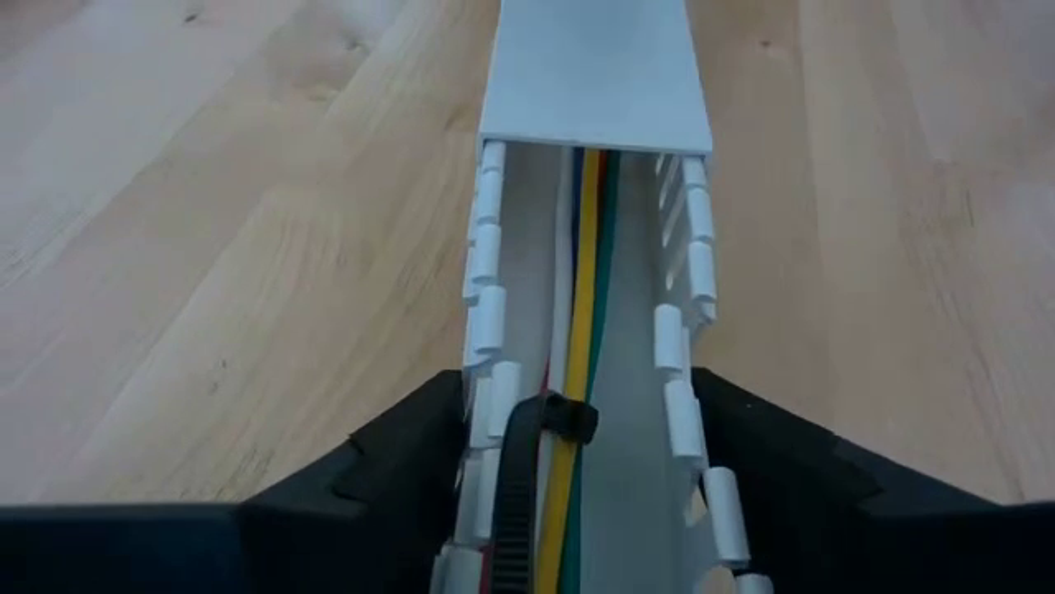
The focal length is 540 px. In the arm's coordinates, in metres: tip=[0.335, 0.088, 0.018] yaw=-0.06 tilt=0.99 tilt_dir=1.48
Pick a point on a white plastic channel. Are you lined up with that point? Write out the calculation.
White plastic channel: pixel (597, 75)
Where the gripper would land if it went straight down: (568, 438)
Error right in the picture ~ 0.002 m
Error up in the picture ~ 0.055 m
Picture right, in the arm's axes = (cos(yaw), sin(yaw)) = (cos(-0.06), sin(-0.06)) = (0.998, -0.060)
Picture up, in the arm's axes = (-sin(yaw), cos(yaw)) = (0.060, 0.998)
Move = error right * picture right + error up * picture up = 0.002 * (0.998, -0.060) + 0.055 * (0.060, 0.998) = (0.005, 0.055) m
Target = tip + move = (0.335, 0.088) + (0.005, 0.055) = (0.340, 0.143) m
Length of the move = sqrt(0.005**2 + 0.055**2) = 0.055 m
Lined up (within 0.02 m)? 0.055 >= 0.02, so no
